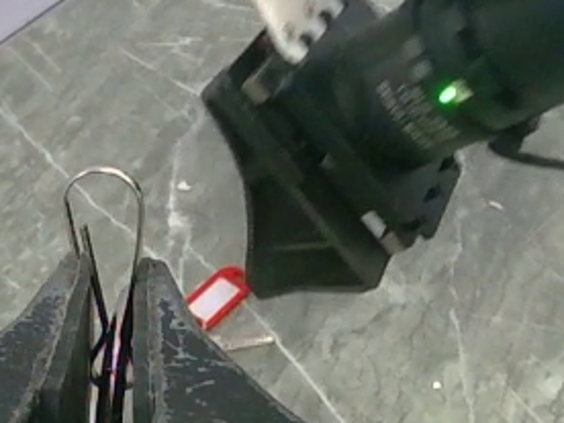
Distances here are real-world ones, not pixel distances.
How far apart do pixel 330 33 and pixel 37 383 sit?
0.793 feet

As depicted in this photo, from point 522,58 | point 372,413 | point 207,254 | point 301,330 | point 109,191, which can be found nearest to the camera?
point 522,58

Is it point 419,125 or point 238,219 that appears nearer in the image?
point 419,125

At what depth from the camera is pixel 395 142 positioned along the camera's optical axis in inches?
11.51

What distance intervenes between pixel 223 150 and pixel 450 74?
28.3 cm

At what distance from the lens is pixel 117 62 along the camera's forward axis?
24.65 inches

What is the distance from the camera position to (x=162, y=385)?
0.283 feet

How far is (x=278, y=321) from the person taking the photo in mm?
433

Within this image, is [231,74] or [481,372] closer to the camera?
[231,74]

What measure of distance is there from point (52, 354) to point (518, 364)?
345mm

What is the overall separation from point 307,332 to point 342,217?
0.13m

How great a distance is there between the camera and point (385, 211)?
300mm

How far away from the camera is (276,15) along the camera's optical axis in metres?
0.29

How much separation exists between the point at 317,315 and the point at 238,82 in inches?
7.24

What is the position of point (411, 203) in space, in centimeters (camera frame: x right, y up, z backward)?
(4.6, 0.3, -30.5)

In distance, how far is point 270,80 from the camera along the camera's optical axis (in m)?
0.28

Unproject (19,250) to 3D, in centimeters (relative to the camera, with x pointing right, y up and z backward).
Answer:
(-16.4, -2.5, -48.4)

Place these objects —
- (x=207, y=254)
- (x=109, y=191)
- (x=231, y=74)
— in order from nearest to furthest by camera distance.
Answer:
(x=231, y=74)
(x=207, y=254)
(x=109, y=191)

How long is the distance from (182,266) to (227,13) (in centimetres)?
28.0

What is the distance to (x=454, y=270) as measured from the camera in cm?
45.1

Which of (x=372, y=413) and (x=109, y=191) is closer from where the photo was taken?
(x=372, y=413)

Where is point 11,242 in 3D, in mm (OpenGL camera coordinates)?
(-172, -20, -490)

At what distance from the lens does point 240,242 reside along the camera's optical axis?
47.7 cm
